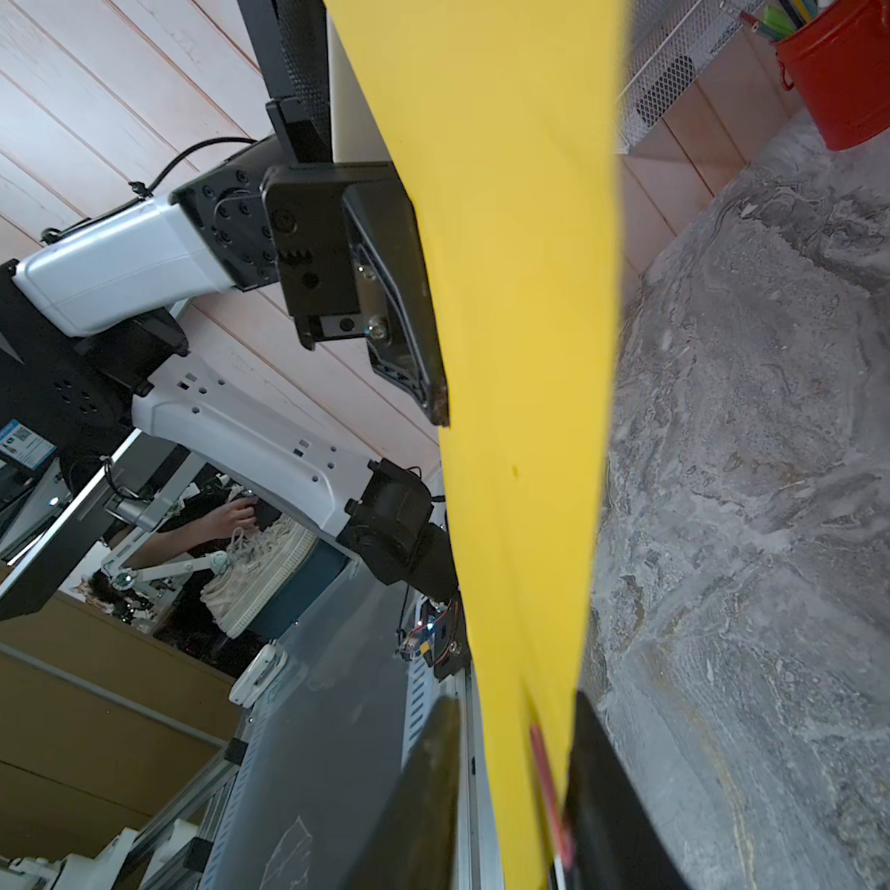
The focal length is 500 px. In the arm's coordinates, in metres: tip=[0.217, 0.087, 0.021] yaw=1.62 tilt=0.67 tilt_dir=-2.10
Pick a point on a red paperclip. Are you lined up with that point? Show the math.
Red paperclip: at (549, 787)
Where the gripper would land if lowered vertically: (517, 722)
Offset right in the image ≈ 0.012 m
Offset up in the image ≈ -0.001 m
Image right, in the arm's axes = (cos(yaw), sin(yaw)) = (cos(1.62), sin(1.62)) = (-0.049, 0.999)
Image up, in the arm's axes = (-sin(yaw), cos(yaw)) = (-0.999, -0.049)
Move = offset right * image right + offset up * image up = 0.012 * (-0.049, 0.999) + (-0.001) * (-0.999, -0.049) = (0.000, 0.012) m
Goal = tip + move = (0.217, 0.087) + (0.000, 0.012) = (0.217, 0.099) m
Length of the move = sqrt(0.000^2 + 0.012^2) = 0.012 m
Lined up (within 0.02 m)? 0.012 < 0.02, so yes
